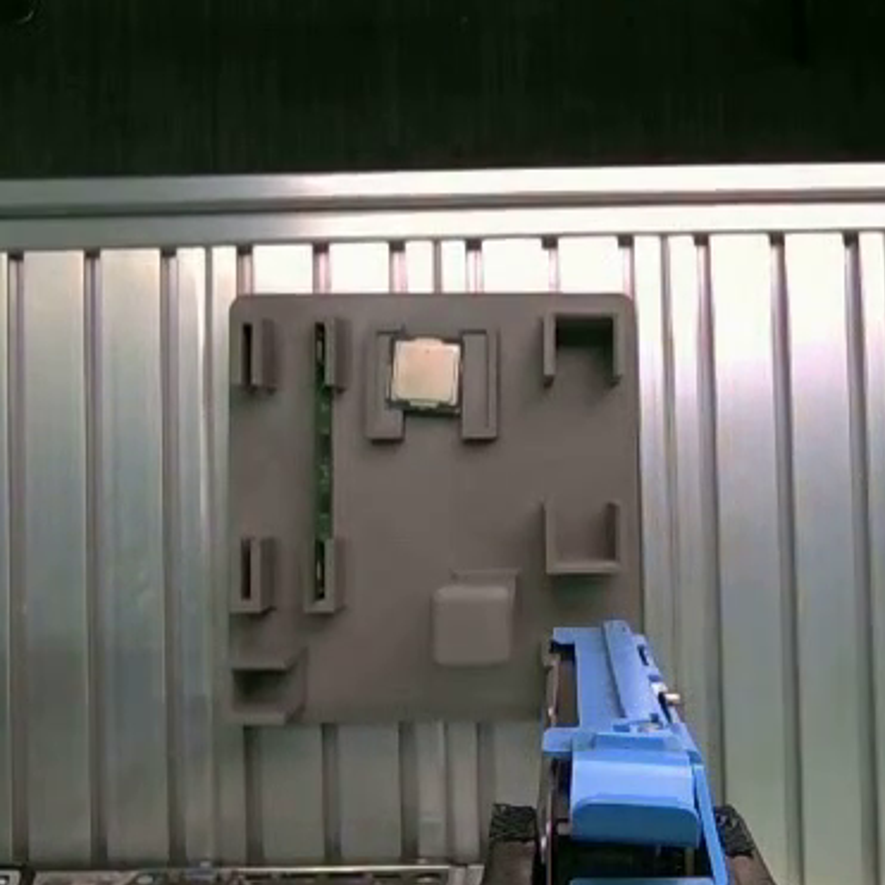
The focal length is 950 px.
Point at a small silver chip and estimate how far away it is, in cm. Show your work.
Location: (428, 363)
Endpoints: (424, 339), (424, 409)
Span in pixels = 409 - 339 = 70 px
Physical span ≈ 3.4 cm
Depth = focal length × physical span / span in pixels = 950 × 3.4 / 70 = 46.1 cm
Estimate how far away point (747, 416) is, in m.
0.491
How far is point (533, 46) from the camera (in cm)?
131.4
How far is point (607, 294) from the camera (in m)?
0.486
